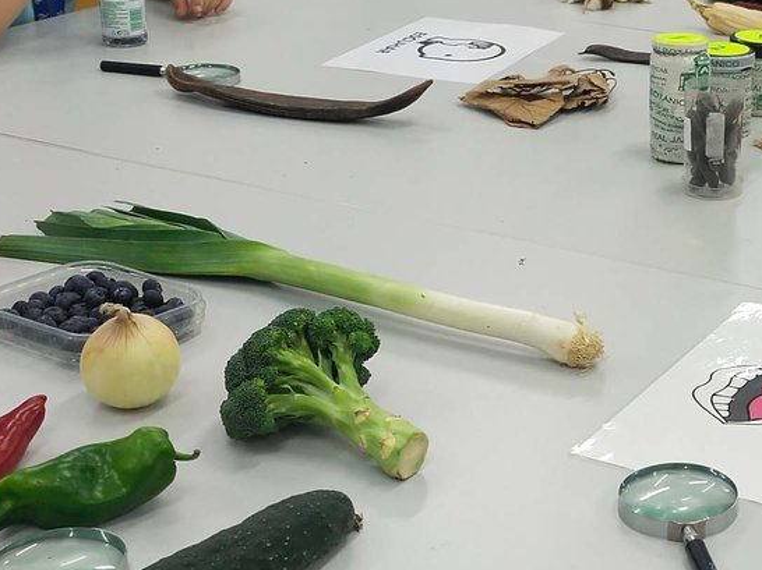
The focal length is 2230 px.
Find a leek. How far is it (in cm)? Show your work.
Pixel: (284, 268)
Endpoints: (0, 240), (600, 342)
Size in pixels = √((600 − 0)² + (342 − 240)²) = 609 px
Actual size ≈ 43.1 cm
Depth = focal length × actual size ÷ size in pixels = 2230 × 43.1 ÷ 609 = 157.8 cm
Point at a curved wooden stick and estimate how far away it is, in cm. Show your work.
Pixel: (292, 99)
Endpoints: (170, 85), (415, 103)
Size in pixels = √((415 − 170)² + (103 − 85)²) = 246 px
Actual size ≈ 21.8 cm
Depth = focal length × actual size ÷ size in pixels = 2230 × 21.8 ÷ 246 = 197.6 cm
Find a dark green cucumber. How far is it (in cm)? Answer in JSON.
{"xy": [228, 569], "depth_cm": 121.0}
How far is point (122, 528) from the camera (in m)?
1.291
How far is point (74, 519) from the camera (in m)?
1.277
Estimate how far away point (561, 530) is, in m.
1.303
